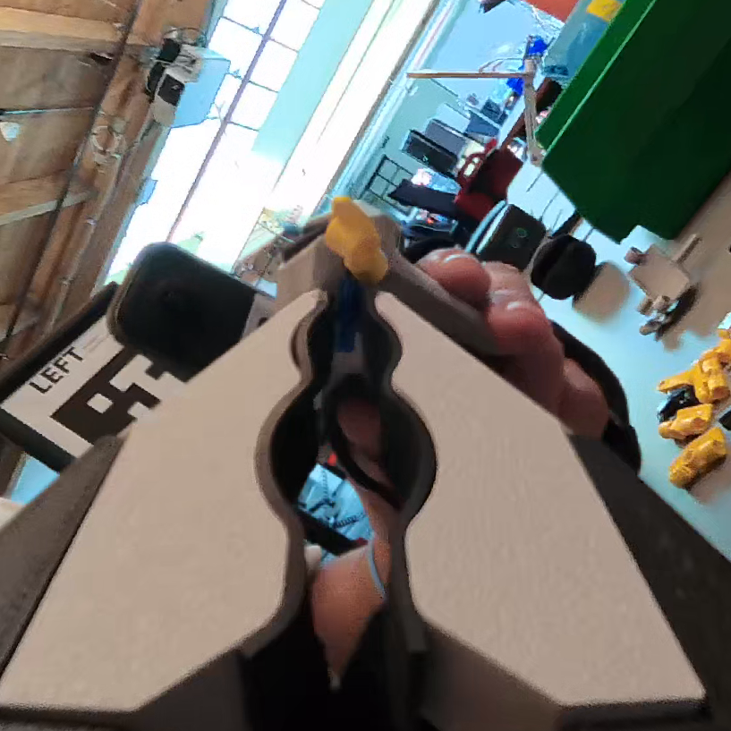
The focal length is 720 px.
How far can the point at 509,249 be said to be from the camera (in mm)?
921

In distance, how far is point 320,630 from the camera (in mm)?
404

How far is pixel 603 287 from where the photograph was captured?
0.564 meters

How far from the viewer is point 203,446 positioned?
0.306 ft

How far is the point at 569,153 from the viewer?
1.498 ft

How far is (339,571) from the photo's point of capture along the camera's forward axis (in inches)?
16.42
